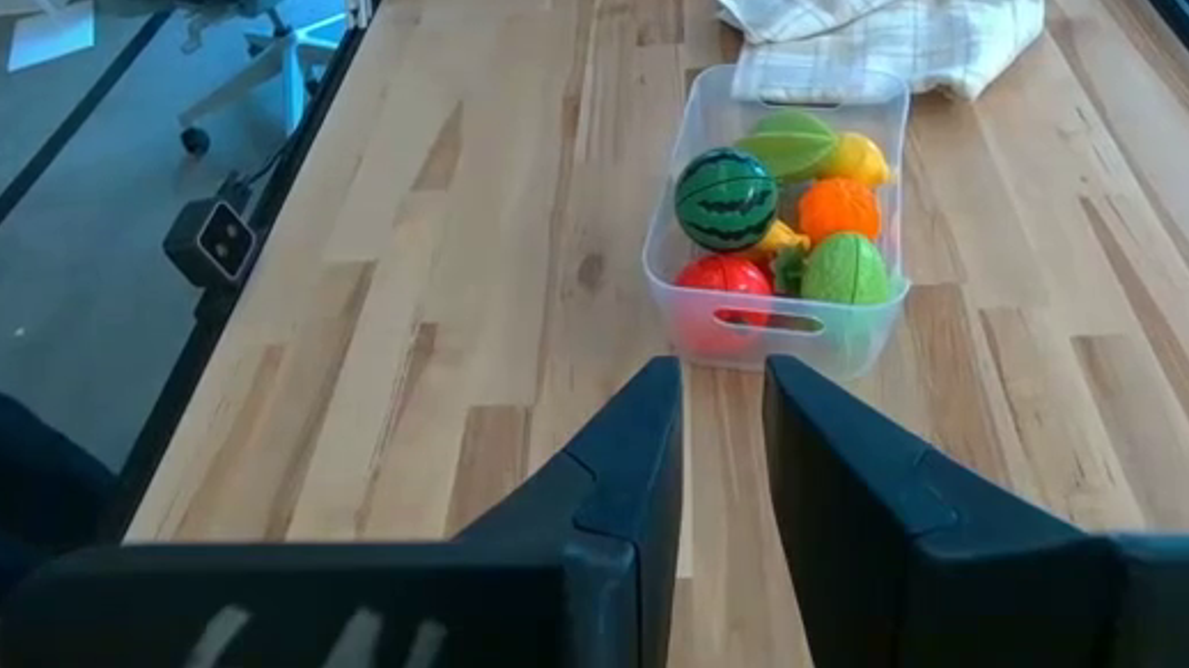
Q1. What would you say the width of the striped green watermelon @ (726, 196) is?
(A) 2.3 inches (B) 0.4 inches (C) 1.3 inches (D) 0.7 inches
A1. A

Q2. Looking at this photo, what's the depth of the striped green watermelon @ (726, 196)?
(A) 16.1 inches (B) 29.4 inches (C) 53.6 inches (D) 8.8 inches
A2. A

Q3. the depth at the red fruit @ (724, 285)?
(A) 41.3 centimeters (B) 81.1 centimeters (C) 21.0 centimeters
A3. A

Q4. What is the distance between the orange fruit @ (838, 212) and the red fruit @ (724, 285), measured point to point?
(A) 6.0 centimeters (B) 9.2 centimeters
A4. B

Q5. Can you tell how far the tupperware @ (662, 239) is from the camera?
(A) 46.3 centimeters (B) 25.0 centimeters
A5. A

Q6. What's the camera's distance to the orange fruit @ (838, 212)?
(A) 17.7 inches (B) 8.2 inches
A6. A

